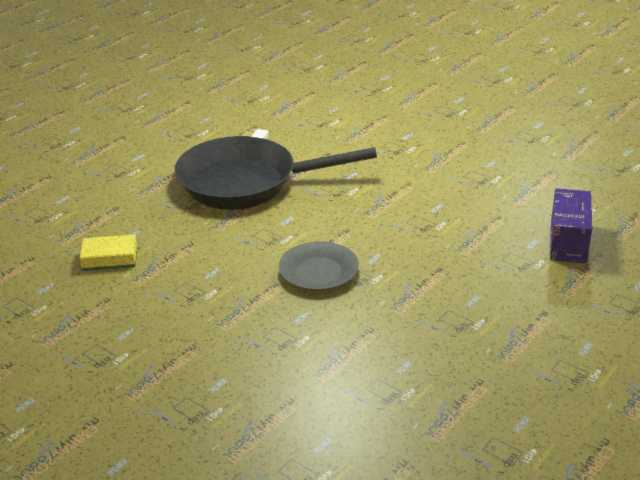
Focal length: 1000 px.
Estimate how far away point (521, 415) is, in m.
1.470
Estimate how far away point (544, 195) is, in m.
1.960
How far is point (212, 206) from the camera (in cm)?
195.1
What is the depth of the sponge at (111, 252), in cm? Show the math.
True size ≈ 10.1 cm
Endpoints: (80, 255), (136, 250)
Size in pixels = √((136 - 80)² + (255 - 250)²) = 56 px
Distance = focal length × true size / size in pixels = 1000 × 10.1 / 56 = 180.4 cm
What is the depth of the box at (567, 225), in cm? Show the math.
True size ≈ 6.8 cm
Endpoints: (551, 224), (591, 227)
Size in pixels = √((591 - 551)² + (227 - 224)²) = 40 px
Distance = focal length × true size / size in pixels = 1000 × 6.8 / 40 = 170.0 cm
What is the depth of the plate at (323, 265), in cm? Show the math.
True size ≈ 14.0 cm
Endpoints: (279, 265), (358, 265)
Size in pixels = 358 - 279 = 79 px
Distance = focal length × true size / size in pixels = 1000 × 14.0 / 79 = 177.2 cm
